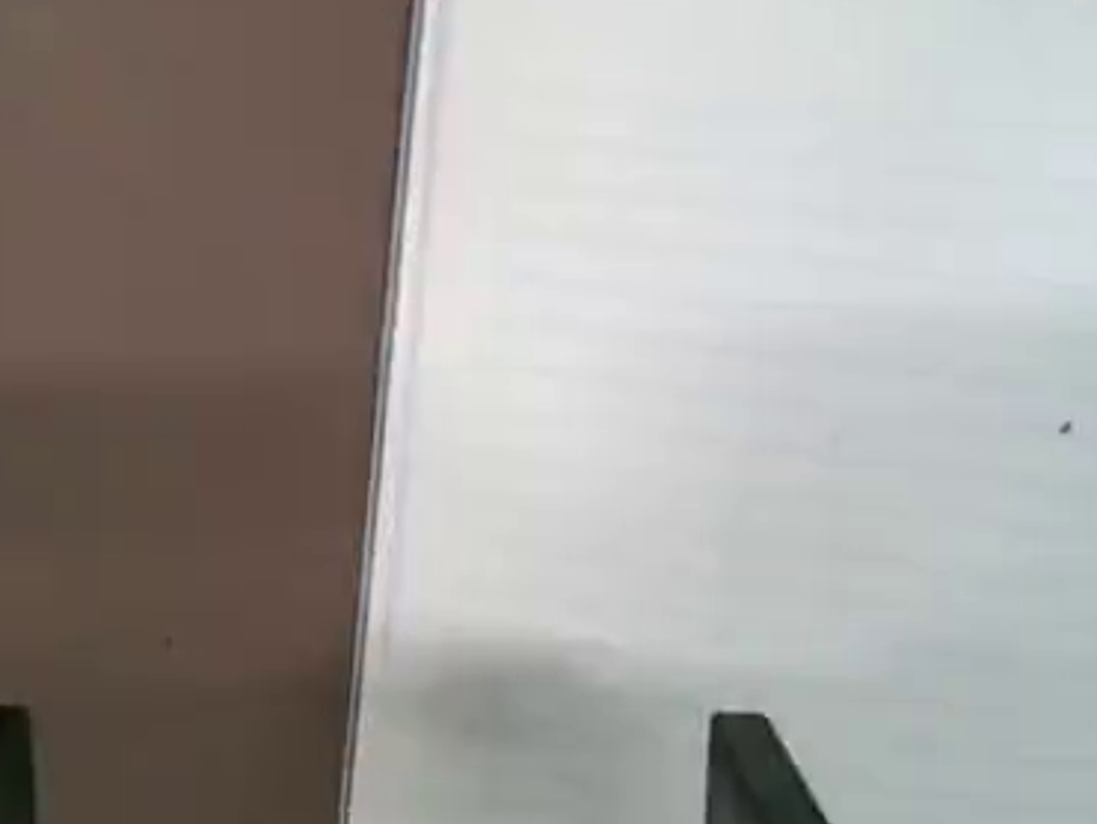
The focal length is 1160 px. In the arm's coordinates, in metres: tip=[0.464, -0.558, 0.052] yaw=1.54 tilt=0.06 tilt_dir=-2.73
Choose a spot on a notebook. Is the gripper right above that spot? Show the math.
Notebook: pixel (885, 345)
Going straight down, the gripper lands at: (407, 606)
Gap right in the picture ≈ 0.086 m
Gap up in the picture ≈ 0.048 m
Picture right, in the arm's axes = (cos(yaw), sin(yaw)) = (cos(1.54), sin(1.54)) = (0.031, 1.000)
Picture up, in the arm's axes = (-sin(yaw), cos(yaw)) = (-1.000, 0.031)
Move = gap right × picture right + gap up × picture up = 0.086 × (0.031, 1.000) + 0.048 × (-1.000, 0.031) = (-0.045, 0.087) m
New position = tip + move = (0.464, -0.558) + (-0.045, 0.087) = (0.419, -0.471) m
Distance to move = √((-0.045)² + 0.087²) = 0.098 m
Lined up (within 0.02 m)? 0.098 ≥ 0.02, so no
